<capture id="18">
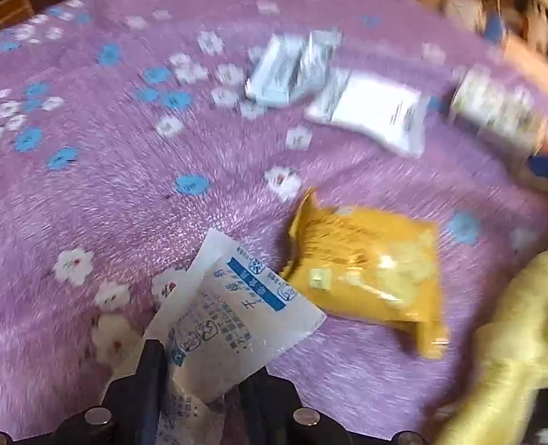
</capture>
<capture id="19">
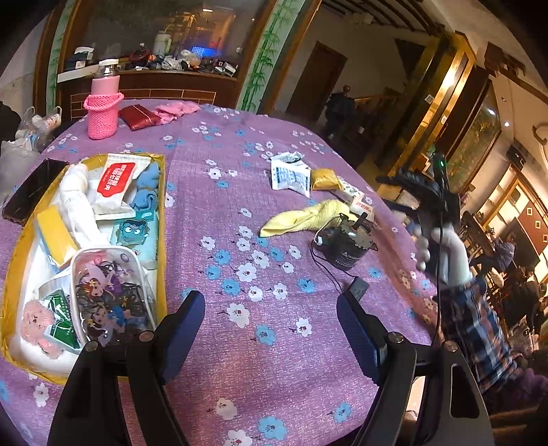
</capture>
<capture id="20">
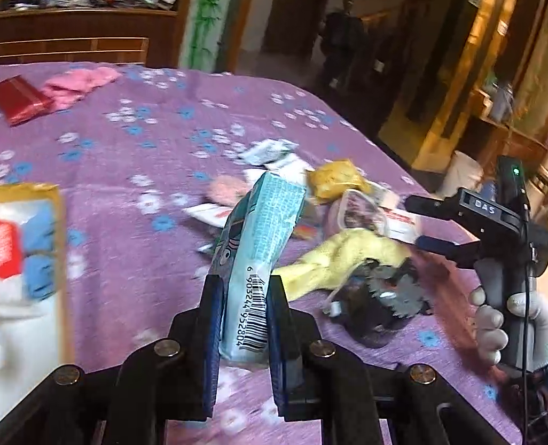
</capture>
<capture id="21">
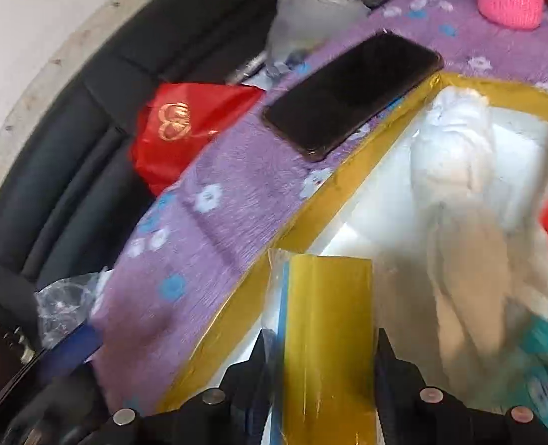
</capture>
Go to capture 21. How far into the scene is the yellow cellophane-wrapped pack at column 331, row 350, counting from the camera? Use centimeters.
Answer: 9.8 centimetres
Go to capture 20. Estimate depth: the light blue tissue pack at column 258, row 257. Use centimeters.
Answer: 11.6 centimetres
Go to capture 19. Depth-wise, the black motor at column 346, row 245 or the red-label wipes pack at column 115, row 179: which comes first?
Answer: The red-label wipes pack
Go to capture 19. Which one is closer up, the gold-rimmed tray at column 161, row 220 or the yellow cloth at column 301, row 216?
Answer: The gold-rimmed tray
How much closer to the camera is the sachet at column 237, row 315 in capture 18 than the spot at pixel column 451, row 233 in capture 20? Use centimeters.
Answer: 36.1 centimetres
